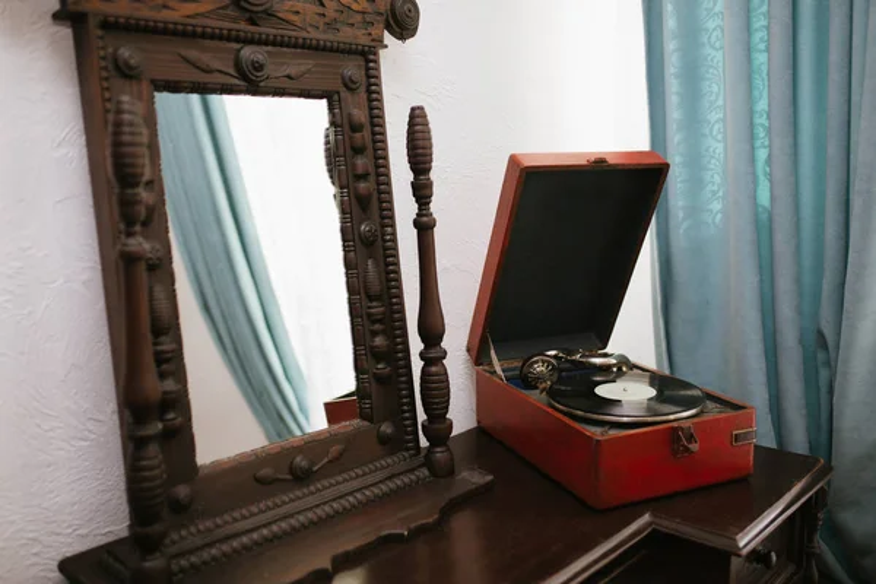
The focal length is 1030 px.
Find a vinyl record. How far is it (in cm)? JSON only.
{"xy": [627, 397], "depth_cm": 160.6}
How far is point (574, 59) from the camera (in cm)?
201.8
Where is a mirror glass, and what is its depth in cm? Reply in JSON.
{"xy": [256, 266], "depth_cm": 146.1}
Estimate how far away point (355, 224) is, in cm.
151.5
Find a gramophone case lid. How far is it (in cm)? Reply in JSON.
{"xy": [564, 250], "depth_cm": 180.4}
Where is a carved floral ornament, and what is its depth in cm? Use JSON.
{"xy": [247, 66], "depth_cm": 138.9}
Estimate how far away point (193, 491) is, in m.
1.36
